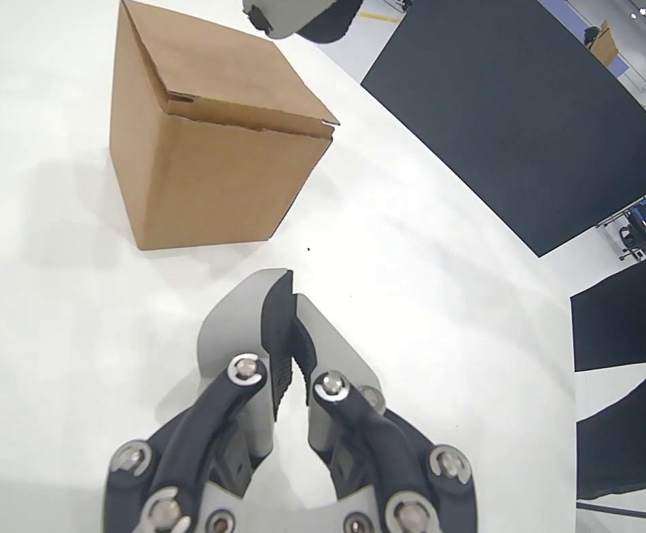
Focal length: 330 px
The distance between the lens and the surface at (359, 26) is 3723 mm.
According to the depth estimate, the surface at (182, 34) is 140 mm from the camera.
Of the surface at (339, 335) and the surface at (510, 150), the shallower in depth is the surface at (339, 335).
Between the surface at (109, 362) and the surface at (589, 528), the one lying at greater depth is the surface at (589, 528).
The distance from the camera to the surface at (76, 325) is 127 mm.
